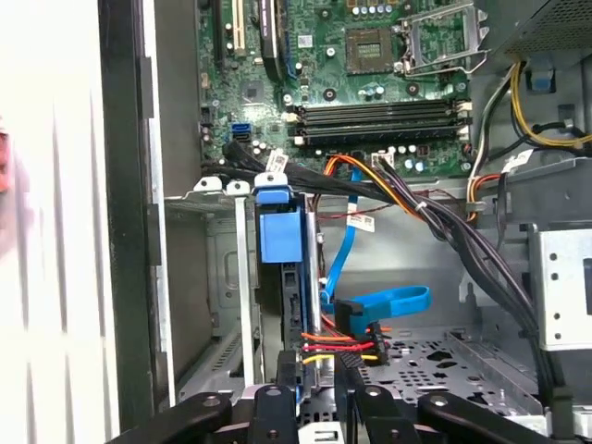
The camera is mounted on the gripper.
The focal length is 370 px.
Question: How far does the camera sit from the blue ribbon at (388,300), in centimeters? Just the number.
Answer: 21.1

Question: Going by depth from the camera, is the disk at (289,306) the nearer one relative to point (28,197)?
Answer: Yep.

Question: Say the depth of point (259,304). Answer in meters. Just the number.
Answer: 0.202

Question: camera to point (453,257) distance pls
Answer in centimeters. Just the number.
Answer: 34.8

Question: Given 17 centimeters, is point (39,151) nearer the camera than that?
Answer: Nope.

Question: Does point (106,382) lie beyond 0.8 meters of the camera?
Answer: Nope.

